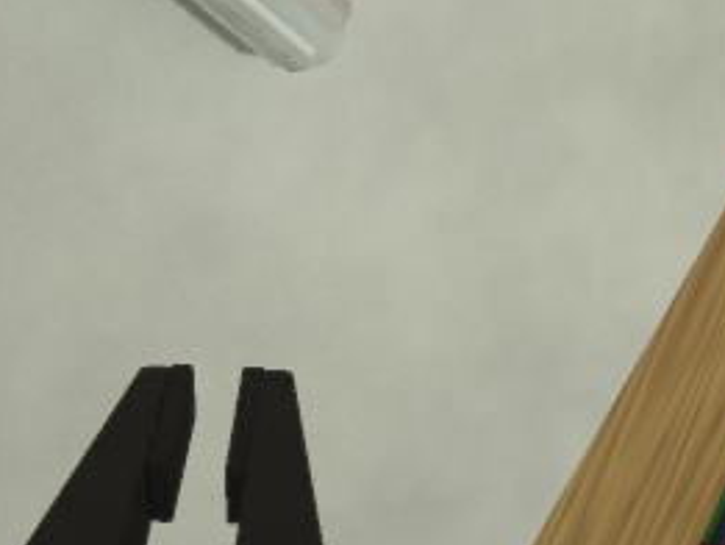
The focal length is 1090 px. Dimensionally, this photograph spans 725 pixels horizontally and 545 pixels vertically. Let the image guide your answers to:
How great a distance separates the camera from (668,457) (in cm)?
31.1

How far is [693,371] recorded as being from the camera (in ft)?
0.992

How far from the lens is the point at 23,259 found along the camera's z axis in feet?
0.680

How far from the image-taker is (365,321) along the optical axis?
247 mm

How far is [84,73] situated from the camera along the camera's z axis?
7.77 inches

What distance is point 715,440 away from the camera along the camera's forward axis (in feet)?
1.042
